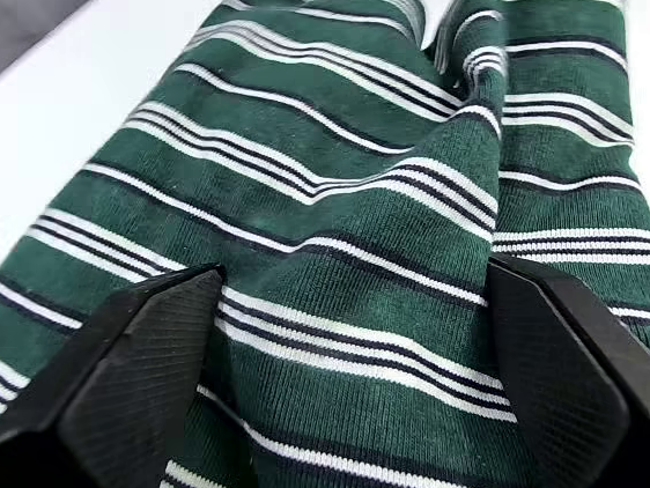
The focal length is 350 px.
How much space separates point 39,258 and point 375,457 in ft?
0.347

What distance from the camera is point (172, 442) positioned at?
0.244 ft

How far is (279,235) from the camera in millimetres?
105

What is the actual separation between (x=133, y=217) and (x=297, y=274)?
0.058 meters

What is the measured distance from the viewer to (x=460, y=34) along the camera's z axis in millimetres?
124

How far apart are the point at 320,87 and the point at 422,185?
2.42 inches

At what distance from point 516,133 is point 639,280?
0.052m

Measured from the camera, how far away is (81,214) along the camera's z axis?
0.107 meters

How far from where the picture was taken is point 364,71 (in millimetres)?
129

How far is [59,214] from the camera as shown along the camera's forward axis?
0.353ft

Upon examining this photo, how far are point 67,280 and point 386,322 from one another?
0.294 feet

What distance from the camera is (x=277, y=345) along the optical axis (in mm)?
82

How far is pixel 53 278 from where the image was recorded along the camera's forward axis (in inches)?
3.91

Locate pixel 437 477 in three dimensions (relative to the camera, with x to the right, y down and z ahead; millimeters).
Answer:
(23, 48, 71)

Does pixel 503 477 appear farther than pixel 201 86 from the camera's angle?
No

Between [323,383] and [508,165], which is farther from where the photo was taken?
[508,165]

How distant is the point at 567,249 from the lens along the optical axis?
0.094 metres

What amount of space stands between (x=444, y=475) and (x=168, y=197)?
0.105 metres

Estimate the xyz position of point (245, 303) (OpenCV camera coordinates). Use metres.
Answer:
(-0.020, 0.015, 0.089)

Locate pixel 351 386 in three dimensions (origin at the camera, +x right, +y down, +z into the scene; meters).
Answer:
(0.006, 0.031, 0.076)

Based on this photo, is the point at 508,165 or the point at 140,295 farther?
the point at 508,165
